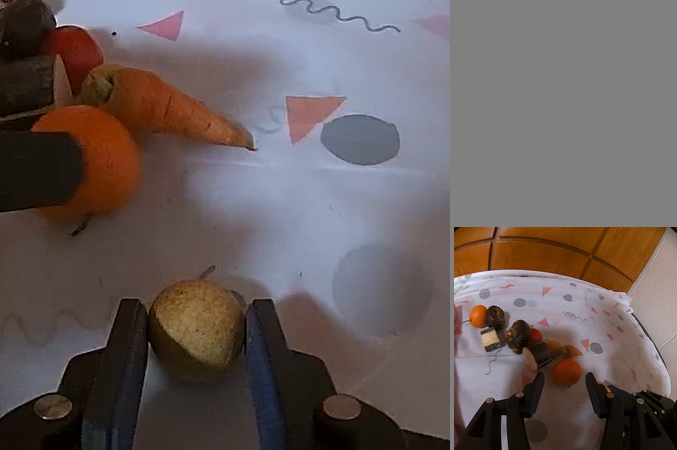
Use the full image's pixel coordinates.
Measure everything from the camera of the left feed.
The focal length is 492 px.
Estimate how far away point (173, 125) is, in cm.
17.2
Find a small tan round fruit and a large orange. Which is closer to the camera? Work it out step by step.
Small tan round fruit: pixel (196, 328), depth ≈ 11.4 cm
Large orange: pixel (104, 161), depth ≈ 14.4 cm
Compare the depths: 11.4 < 14.4
Answer: small tan round fruit
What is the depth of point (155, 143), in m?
0.185
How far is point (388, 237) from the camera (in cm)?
14.8
